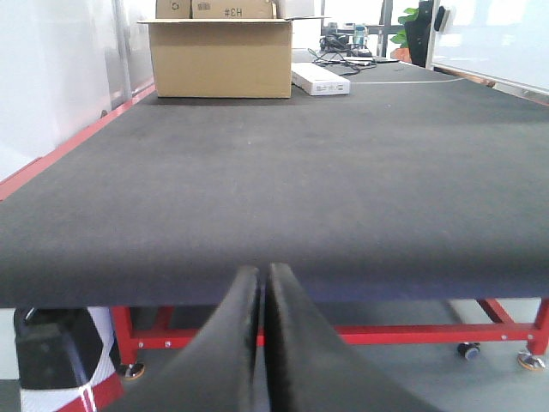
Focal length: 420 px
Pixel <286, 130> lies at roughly 103.4 cm from the camera.
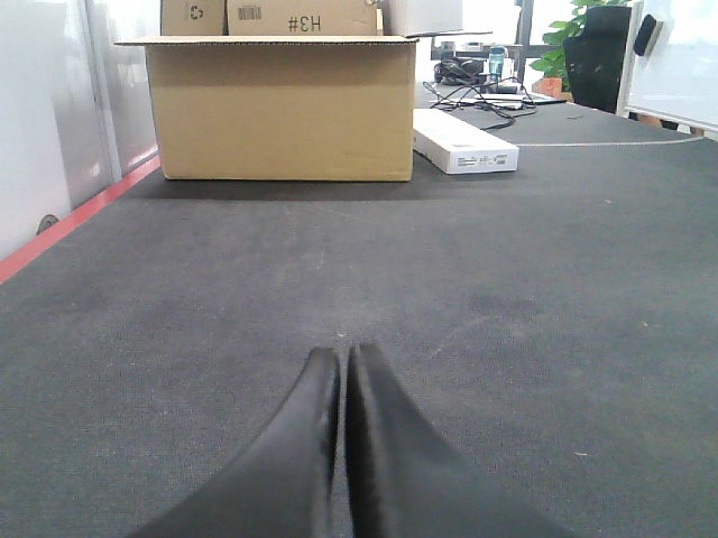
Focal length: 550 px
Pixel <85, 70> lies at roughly 97.6 cm from the camera.
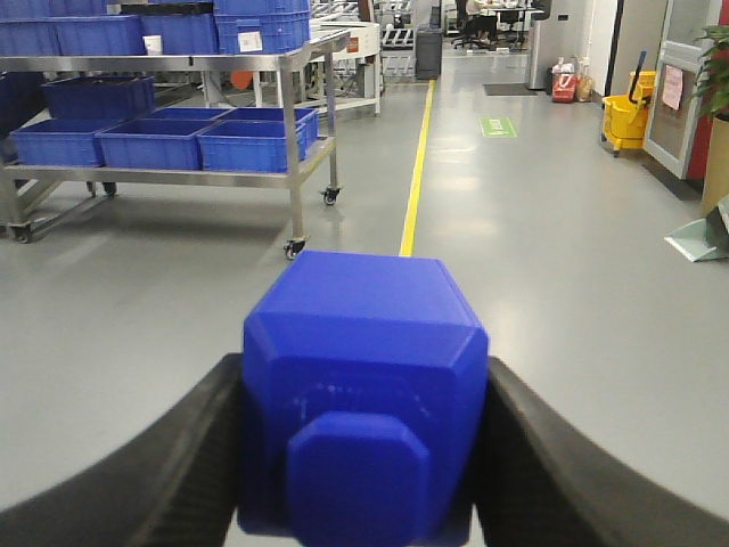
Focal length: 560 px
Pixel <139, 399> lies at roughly 169.3 cm from the camera.
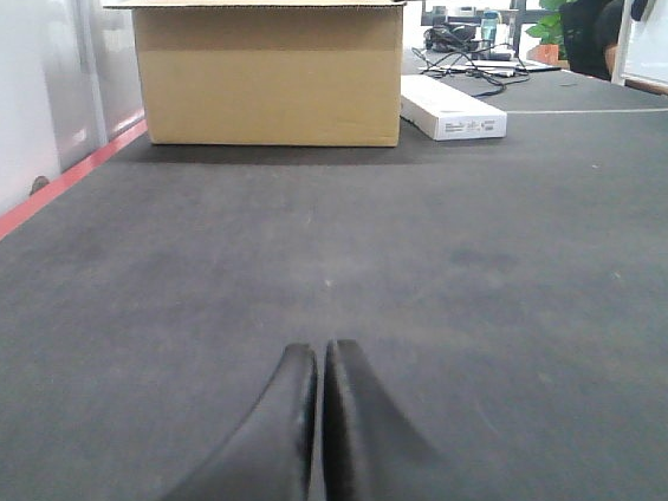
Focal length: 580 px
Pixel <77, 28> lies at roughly 103.2 cm from the camera.
